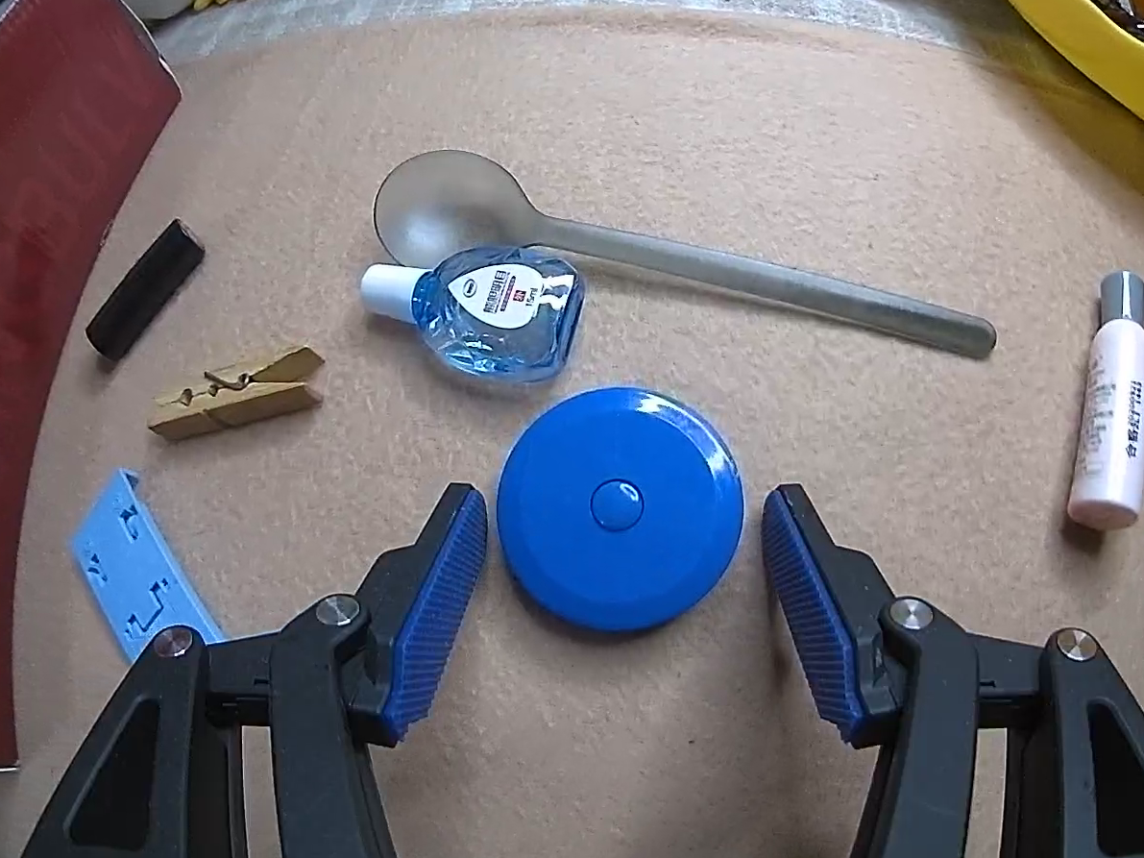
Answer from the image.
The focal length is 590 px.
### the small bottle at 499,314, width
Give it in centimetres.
3.0 centimetres

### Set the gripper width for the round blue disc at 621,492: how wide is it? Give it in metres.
0.050 metres

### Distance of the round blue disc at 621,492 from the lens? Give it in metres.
0.115 metres

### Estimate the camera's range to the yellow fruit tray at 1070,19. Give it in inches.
5.3 inches

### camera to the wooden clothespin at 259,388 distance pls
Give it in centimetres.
13.2 centimetres

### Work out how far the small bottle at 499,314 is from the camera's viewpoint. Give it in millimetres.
129 millimetres

